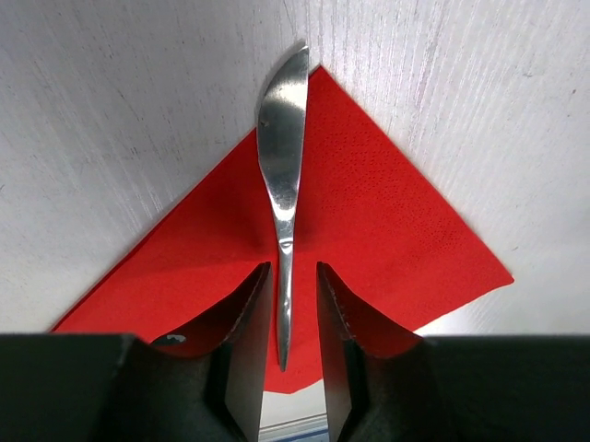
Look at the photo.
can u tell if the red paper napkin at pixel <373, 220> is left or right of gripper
Right.
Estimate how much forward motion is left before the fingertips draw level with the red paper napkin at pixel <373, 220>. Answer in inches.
0.8 inches.
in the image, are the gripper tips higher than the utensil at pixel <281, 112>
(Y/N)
N.
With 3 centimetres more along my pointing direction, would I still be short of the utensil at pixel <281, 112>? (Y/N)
N.
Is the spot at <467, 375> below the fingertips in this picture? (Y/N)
Y.
